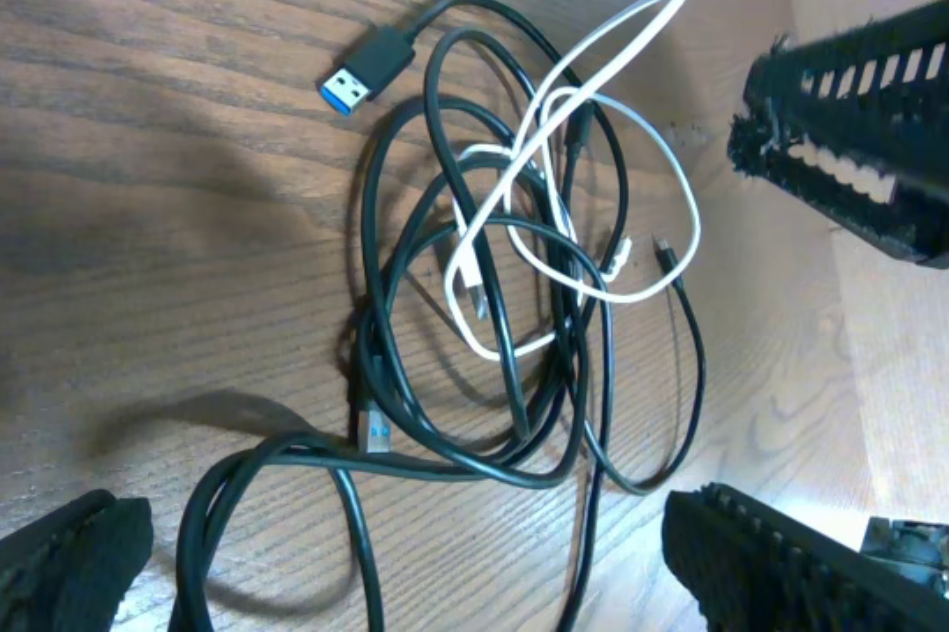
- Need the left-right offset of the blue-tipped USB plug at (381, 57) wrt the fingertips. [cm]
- 0.9 cm to the left
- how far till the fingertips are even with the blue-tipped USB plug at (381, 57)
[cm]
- 14.3 cm
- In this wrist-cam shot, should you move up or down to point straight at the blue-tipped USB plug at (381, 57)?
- up
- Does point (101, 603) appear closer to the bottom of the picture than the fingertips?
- yes
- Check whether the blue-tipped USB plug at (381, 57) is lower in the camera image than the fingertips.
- no
